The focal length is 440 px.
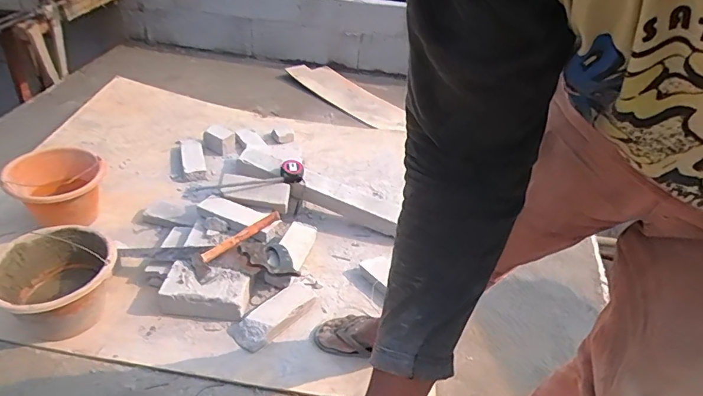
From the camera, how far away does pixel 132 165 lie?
1.71m

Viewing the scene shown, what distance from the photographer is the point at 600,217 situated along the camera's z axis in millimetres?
539

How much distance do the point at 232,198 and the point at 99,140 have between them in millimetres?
851

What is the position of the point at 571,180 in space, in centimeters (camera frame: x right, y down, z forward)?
(26.9, -2.1, 54.0)

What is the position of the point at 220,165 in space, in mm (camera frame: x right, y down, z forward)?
(-523, -129, 1768)

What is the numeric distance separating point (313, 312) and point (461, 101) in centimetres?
94.7

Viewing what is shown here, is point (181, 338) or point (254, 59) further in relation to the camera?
point (254, 59)

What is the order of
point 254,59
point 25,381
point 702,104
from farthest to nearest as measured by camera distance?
point 254,59
point 25,381
point 702,104

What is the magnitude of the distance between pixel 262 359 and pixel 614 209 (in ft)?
2.74

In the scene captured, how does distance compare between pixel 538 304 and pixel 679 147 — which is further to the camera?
pixel 538 304

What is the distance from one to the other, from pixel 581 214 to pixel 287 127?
63.85 inches

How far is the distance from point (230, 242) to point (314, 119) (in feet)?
3.72

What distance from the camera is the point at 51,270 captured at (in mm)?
1130

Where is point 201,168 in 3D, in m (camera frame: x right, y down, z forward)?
(-0.567, -0.110, 1.669)

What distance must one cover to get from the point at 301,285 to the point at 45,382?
617 millimetres

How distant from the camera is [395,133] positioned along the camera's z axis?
2.06m

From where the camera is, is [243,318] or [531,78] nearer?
[531,78]

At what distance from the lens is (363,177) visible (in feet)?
5.70

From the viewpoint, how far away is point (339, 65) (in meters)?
2.79

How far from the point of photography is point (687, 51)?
0.698 ft

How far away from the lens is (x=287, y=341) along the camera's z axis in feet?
3.60

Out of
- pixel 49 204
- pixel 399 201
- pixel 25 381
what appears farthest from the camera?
pixel 399 201

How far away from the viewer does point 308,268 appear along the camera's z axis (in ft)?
4.25
